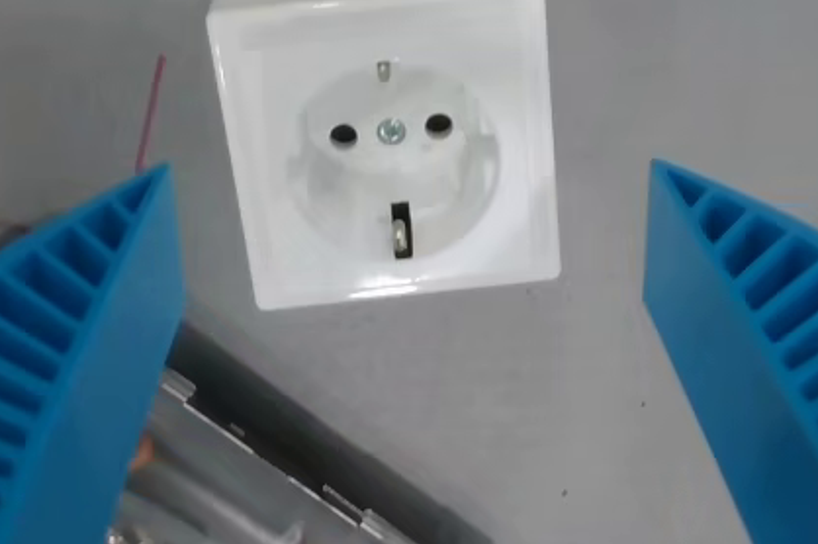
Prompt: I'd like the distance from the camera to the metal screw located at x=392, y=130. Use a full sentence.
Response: From the lens, the metal screw located at x=392, y=130 is about 0.236 meters away.

